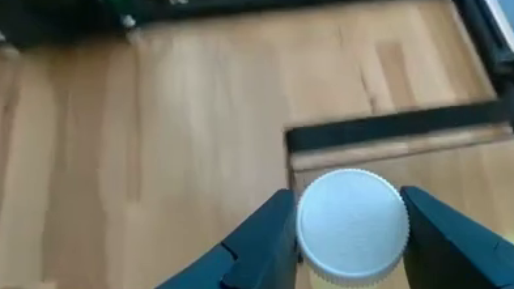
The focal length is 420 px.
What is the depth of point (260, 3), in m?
0.407
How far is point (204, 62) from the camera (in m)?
0.380
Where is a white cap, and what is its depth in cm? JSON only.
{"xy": [351, 205], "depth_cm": 9.6}
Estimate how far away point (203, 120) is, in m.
0.351
